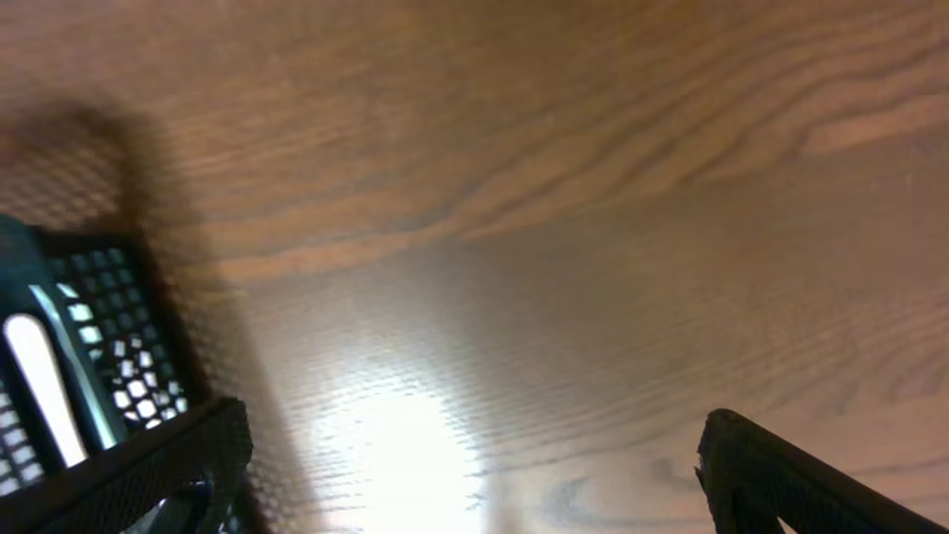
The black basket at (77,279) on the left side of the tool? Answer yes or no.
yes

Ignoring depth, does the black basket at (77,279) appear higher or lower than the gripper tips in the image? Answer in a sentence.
The black basket at (77,279) is higher in the image.

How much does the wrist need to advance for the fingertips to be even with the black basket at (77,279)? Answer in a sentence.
The approach-axis offset between the TCP and the black basket at (77,279) is 14.6 centimeters.

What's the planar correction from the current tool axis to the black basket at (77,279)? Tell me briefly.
It's 20.2 centimeters left and 3.7 centimeters down.

